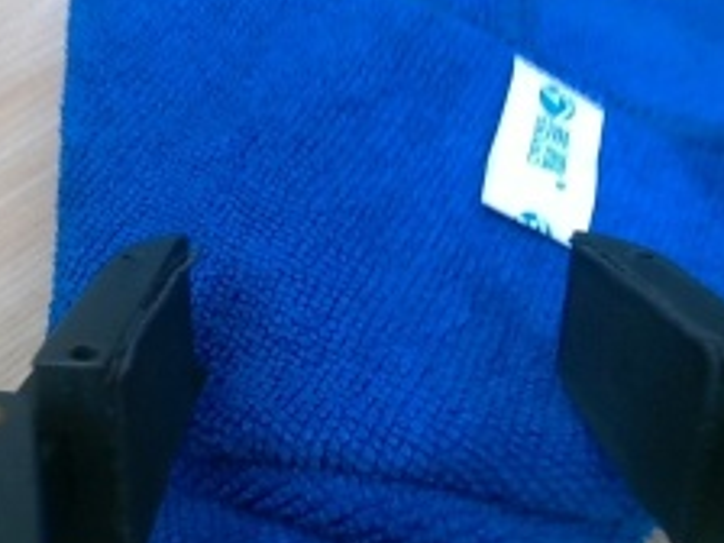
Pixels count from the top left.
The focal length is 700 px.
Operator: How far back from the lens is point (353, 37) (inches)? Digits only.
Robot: 4.7
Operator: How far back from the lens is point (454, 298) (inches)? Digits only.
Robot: 3.9
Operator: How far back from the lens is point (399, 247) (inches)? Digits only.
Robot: 3.9
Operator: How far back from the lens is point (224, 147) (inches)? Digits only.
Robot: 4.2
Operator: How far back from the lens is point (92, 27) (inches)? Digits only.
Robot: 4.9
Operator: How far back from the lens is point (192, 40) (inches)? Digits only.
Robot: 4.8
